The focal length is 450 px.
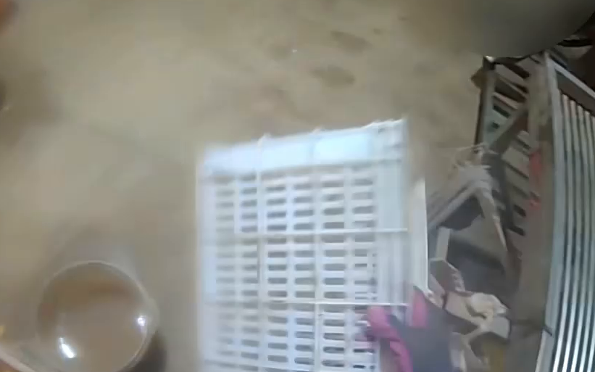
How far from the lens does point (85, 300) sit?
117.2cm

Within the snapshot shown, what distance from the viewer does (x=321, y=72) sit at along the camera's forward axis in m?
1.780

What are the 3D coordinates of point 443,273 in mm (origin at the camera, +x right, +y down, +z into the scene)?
(293, 161, 840)

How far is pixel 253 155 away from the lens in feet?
1.850

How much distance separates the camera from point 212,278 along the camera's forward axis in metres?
0.571

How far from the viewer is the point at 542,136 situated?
33.95 inches

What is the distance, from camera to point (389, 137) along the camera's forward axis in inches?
20.13

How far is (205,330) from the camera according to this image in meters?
0.572

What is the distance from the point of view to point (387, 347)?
1.521 feet

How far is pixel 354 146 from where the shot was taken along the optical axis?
0.519 meters
